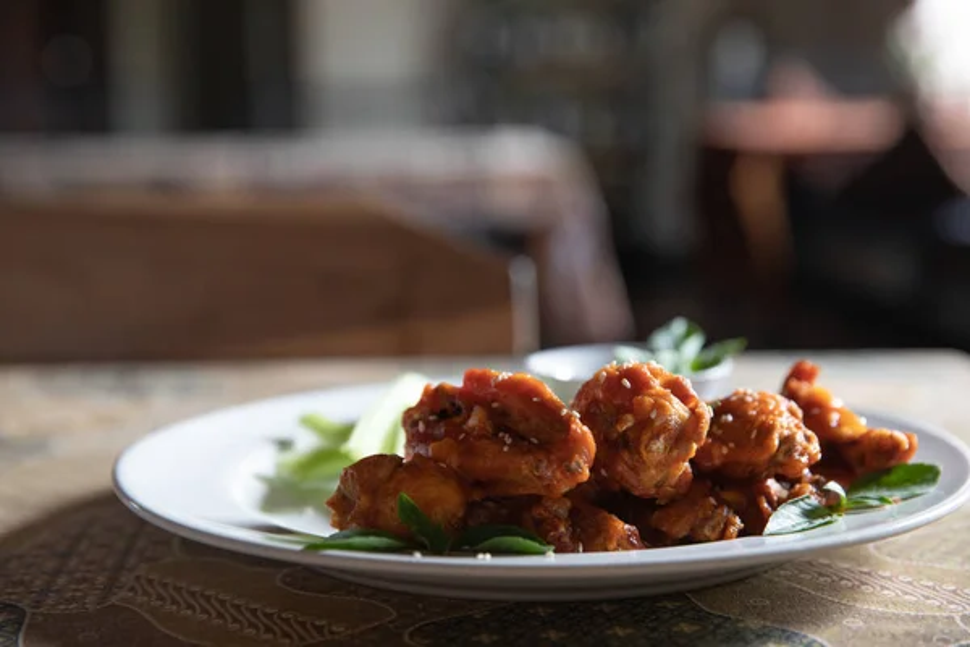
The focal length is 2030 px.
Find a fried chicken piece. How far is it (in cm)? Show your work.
Location: (501, 434)
Opposite edges: (406, 411), (592, 458)
Size in the image = √((592 - 406)² + (458 - 411)²) = 192 px
Actual size ≈ 5.2 cm
Depth = focal length × actual size / size in the image = 2030 × 5.2 / 192 = 55.0 cm
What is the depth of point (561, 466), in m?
0.533
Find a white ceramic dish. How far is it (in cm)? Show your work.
Location: (597, 358)
Opposite edges: (526, 363), (729, 379)
Size in the image = √((729 - 526)² + (379 - 363)²) = 204 px
Actual size ≈ 7.6 cm
Depth = focal length × actual size / size in the image = 2030 × 7.6 / 204 = 75.6 cm
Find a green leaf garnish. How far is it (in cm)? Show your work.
Location: (856, 497)
Opposite edges: (765, 526), (938, 471)
Size in the image = √((938 - 765)² + (526 - 471)²) = 182 px
Actual size ≈ 5.3 cm
Depth = focal length × actual size / size in the image = 2030 × 5.3 / 182 = 59.1 cm
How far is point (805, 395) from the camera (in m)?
0.609
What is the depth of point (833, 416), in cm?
60.5
